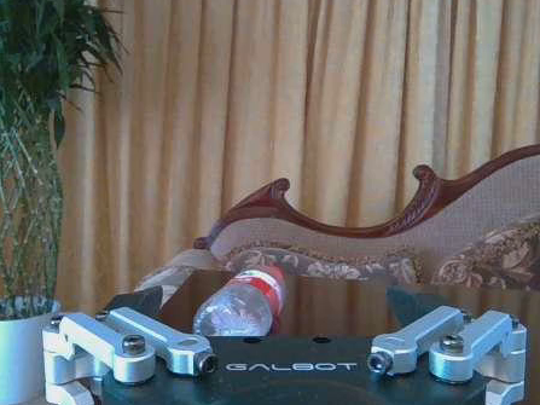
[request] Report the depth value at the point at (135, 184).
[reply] 2475mm
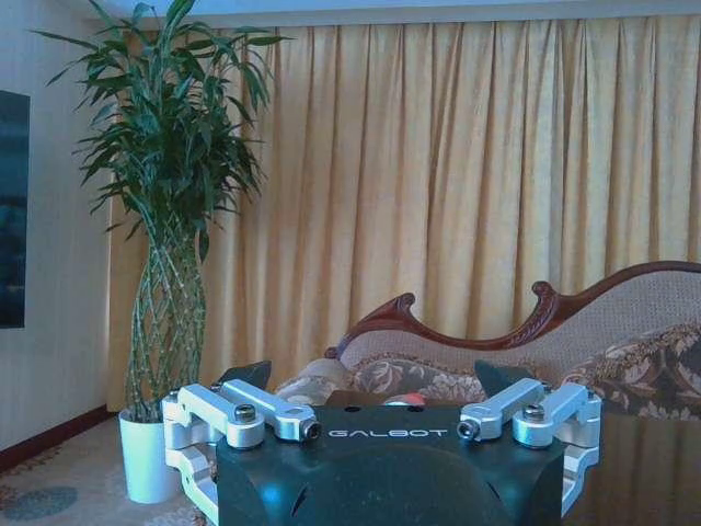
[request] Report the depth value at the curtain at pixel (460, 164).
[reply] 2367mm
